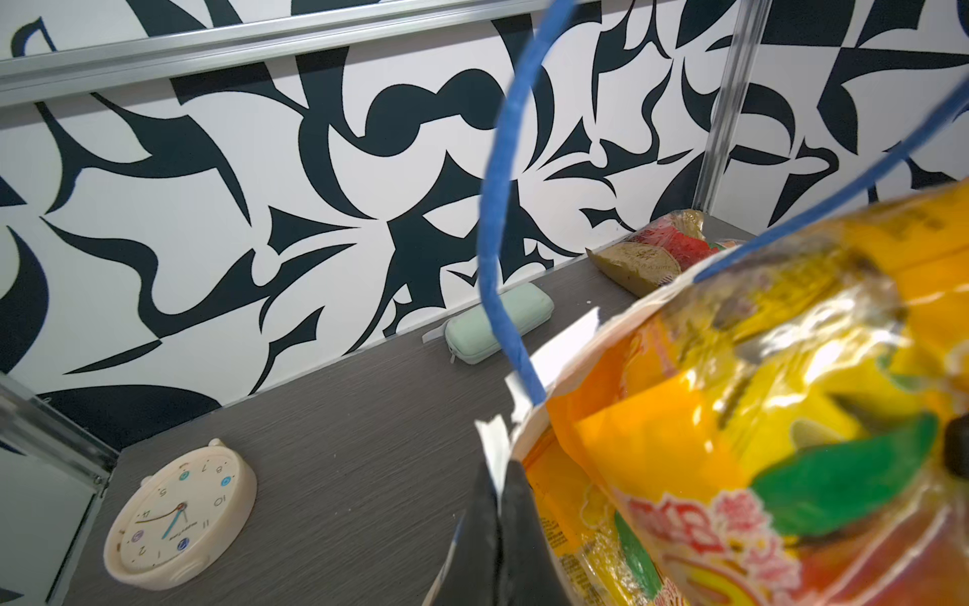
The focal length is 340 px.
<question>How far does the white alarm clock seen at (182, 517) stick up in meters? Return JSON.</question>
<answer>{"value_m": 0.034}</answer>
